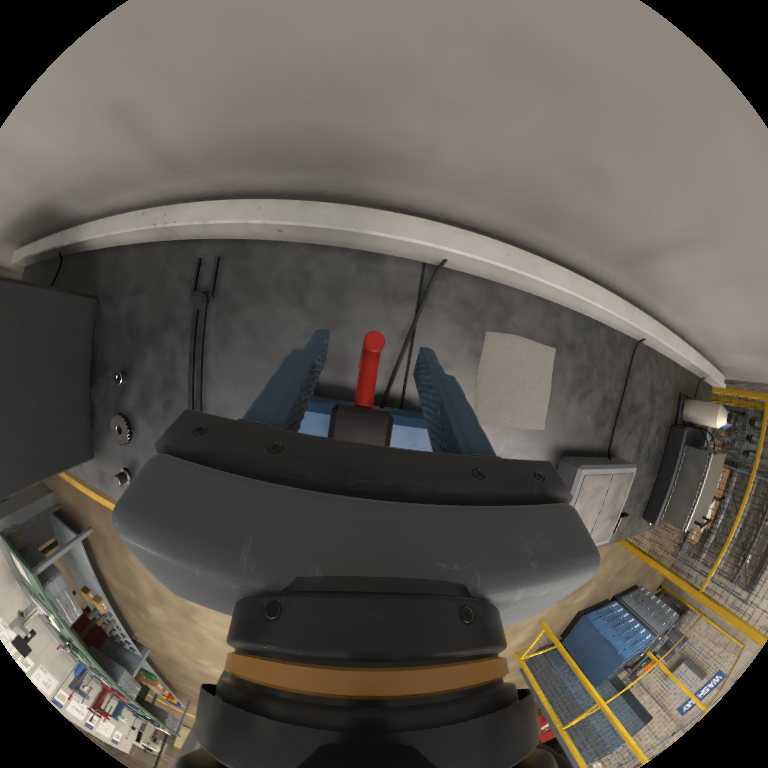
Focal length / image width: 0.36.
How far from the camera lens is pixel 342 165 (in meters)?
0.300

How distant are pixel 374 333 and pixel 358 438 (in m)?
0.066

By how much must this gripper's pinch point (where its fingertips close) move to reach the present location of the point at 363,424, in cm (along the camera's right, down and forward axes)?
(-0.4, 4.8, -3.7)

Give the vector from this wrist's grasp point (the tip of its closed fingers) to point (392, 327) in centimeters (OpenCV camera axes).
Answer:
(2.3, -7.5, 27.3)

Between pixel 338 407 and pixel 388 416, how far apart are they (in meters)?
0.032

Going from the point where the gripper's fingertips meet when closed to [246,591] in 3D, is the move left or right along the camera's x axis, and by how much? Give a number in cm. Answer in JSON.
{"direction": "left", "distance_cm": 1.8}

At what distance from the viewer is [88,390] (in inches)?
16.03

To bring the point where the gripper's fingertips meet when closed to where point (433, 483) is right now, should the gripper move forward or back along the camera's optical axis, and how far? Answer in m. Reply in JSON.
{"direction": "back", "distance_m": 0.136}

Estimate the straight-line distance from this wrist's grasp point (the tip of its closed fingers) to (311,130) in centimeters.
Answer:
29.1

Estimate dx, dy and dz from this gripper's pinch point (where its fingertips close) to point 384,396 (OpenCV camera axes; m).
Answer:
(0.009, 0.044, 0.261)

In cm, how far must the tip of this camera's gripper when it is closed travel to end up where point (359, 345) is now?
27.6

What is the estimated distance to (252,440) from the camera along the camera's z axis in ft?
0.229

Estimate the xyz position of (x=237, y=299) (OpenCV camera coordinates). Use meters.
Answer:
(-0.270, -0.156, 0.448)

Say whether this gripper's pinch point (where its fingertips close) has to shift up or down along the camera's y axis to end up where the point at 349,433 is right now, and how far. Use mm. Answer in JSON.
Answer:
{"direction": "down", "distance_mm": 54}

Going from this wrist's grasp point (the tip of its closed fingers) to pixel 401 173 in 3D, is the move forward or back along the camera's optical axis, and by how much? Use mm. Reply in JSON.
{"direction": "forward", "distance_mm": 100}

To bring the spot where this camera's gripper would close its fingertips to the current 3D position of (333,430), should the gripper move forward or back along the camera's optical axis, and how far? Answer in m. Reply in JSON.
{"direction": "back", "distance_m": 0.039}

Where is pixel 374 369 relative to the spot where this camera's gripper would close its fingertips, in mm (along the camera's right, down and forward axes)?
(2, 14, -28)

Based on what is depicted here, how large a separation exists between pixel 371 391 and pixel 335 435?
36 millimetres

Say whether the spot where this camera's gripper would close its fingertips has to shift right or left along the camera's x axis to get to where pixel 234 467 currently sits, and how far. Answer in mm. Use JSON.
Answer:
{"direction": "left", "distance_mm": 29}

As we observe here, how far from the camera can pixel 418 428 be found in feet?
1.333
